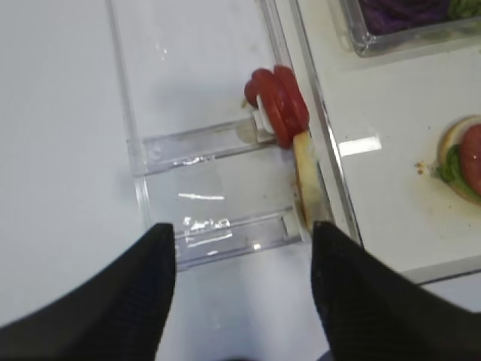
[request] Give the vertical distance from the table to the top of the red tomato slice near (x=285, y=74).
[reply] About 6 centimeters.
